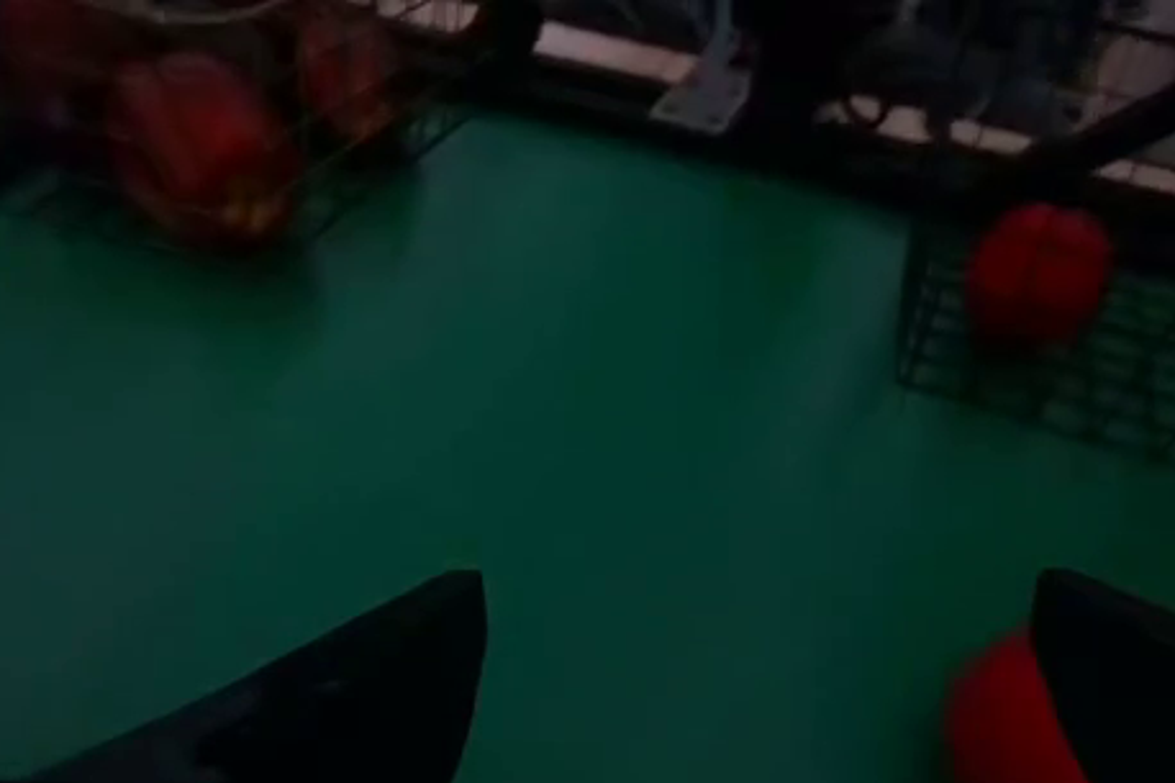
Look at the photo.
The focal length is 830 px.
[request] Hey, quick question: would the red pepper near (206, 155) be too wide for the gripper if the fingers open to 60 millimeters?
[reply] yes
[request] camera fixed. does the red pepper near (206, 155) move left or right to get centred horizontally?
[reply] right
